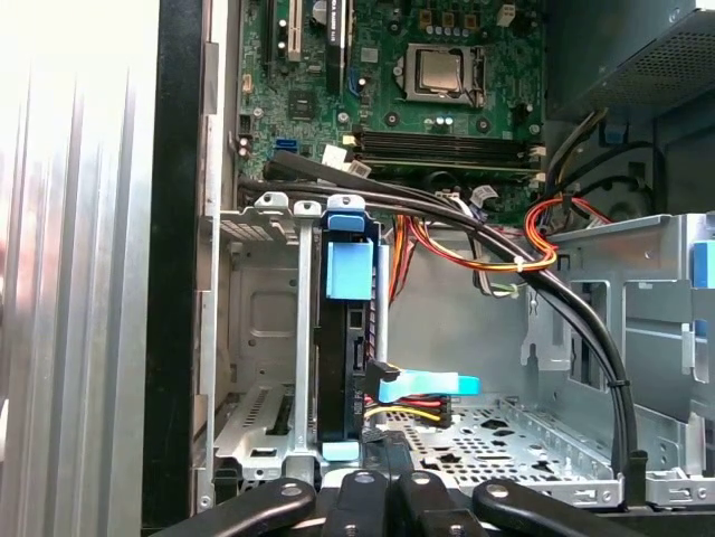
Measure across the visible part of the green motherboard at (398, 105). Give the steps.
True size ≈ 24.3 cm
Opposite edges: (239, 102), (540, 108)
Size in pixels = √((540 − 239)² + (108 − 102)²) = 301 px
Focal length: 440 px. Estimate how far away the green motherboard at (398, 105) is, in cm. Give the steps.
Depth = focal length × true size ÷ size in pixels = 440 × 24.3 ÷ 301 = 35.5 cm
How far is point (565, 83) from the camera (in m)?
0.342
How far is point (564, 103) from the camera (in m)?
0.345
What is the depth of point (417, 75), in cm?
34.7
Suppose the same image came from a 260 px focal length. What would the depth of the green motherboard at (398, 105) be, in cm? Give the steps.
Depth = focal length × true size ÷ size in pixels = 260 × 24.3 ÷ 301 = 21.0 cm
